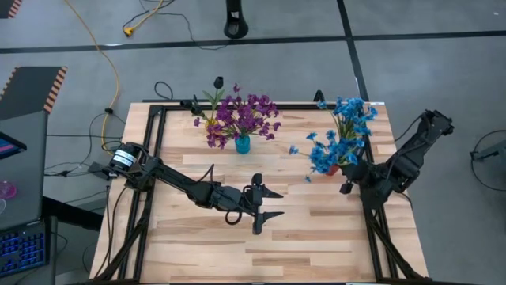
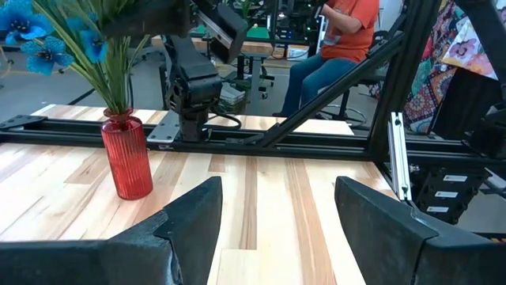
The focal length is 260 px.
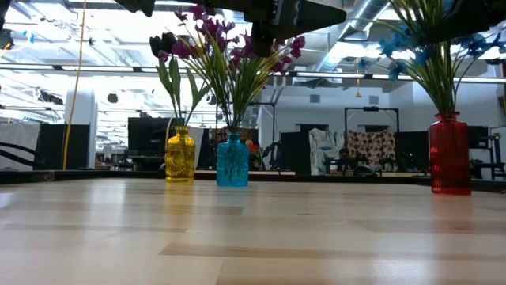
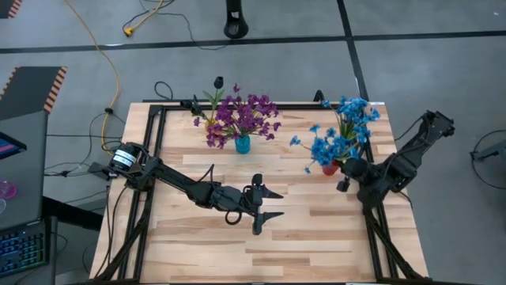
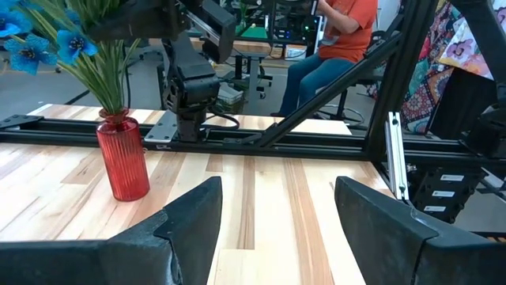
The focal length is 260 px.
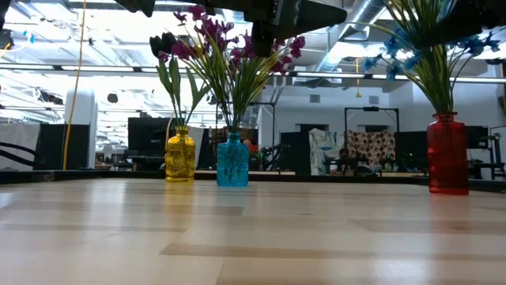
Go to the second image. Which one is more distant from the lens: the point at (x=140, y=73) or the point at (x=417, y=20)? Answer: The point at (x=140, y=73)
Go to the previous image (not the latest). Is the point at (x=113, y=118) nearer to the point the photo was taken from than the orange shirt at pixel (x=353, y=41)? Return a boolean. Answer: True
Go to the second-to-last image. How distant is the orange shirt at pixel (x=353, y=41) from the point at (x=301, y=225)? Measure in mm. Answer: Approx. 1889 mm
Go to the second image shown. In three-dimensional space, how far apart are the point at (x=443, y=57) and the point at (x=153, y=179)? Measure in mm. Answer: Approx. 2794 mm
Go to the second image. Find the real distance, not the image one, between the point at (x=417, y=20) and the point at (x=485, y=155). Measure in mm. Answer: Approx. 330 mm
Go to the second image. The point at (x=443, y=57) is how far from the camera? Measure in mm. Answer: Approx. 2301 mm
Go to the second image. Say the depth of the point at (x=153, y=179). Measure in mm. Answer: Approx. 419 mm
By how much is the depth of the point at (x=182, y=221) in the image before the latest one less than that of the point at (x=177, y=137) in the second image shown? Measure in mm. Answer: 433 mm
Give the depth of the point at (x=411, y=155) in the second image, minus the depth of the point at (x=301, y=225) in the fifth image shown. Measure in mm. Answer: 153 mm
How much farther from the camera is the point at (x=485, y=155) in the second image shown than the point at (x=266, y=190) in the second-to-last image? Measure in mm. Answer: 96 mm
